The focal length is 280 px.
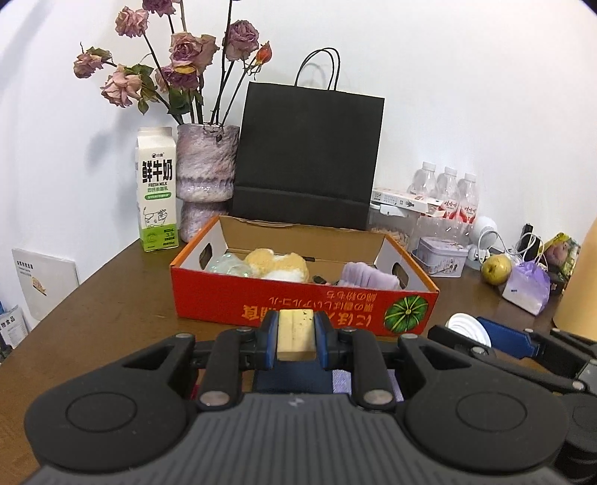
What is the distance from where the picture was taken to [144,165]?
1.416 ft

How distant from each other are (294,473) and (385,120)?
65.1cm

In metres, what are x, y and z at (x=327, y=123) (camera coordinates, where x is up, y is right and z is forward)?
(0.226, 0.055, 0.466)

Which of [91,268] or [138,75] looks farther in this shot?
[91,268]

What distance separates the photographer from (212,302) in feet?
1.032

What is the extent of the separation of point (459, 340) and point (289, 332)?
0.335 ft

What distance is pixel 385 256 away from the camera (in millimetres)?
510

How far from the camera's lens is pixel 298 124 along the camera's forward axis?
18.48 inches

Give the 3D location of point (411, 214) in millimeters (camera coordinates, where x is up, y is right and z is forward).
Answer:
(67, 226, 514)

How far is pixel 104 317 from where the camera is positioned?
11.57 inches

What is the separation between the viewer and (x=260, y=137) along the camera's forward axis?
47.8 centimetres

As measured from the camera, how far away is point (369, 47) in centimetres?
49.6

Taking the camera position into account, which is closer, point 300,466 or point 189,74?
point 300,466

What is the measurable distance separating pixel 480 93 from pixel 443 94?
119 millimetres

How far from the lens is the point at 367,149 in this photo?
471mm

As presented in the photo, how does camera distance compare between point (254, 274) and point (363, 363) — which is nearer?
point (363, 363)

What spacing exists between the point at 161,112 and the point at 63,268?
619 millimetres
